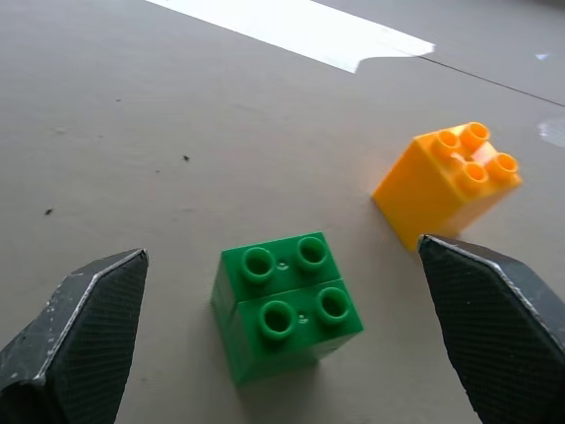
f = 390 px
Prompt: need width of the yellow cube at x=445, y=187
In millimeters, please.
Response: ~50 mm.

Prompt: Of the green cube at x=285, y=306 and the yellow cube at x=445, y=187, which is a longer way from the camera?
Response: The yellow cube.

